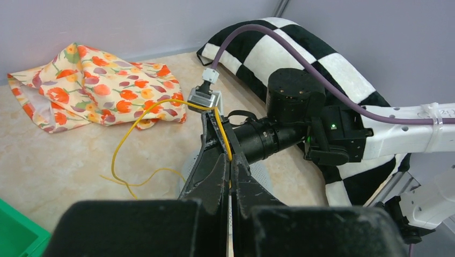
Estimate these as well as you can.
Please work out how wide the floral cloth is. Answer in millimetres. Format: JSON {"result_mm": 179}
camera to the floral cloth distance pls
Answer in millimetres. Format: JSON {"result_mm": 494}
